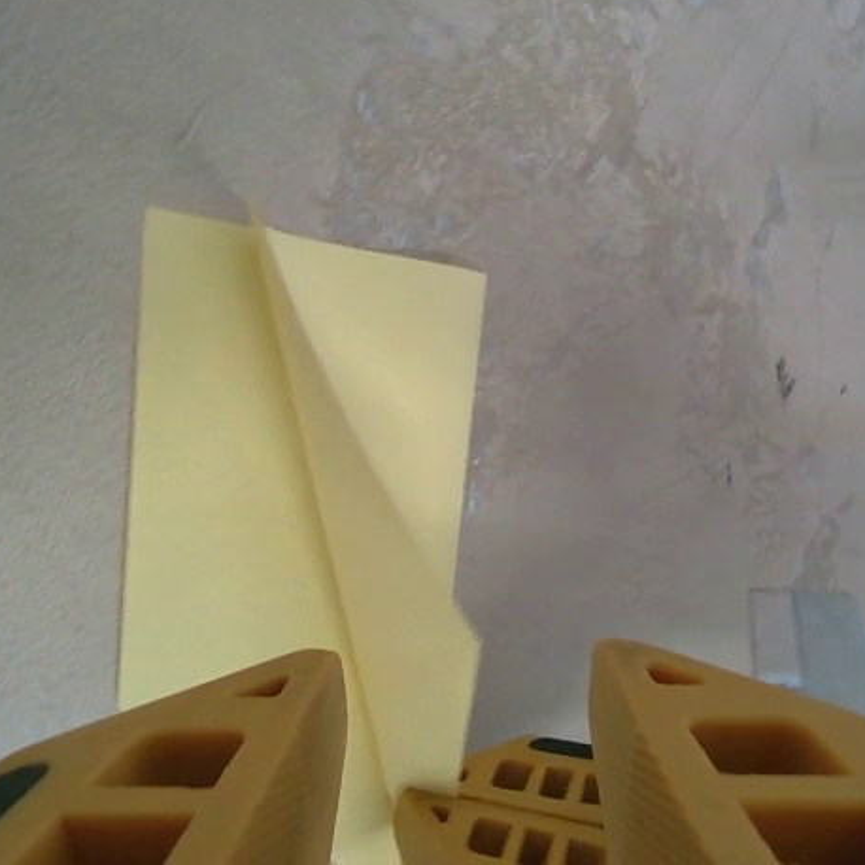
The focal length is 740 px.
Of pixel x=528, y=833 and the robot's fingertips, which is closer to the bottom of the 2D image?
pixel x=528, y=833
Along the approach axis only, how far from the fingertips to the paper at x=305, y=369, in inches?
3.5
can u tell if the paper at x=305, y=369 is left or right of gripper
left
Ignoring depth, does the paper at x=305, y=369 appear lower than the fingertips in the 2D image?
no
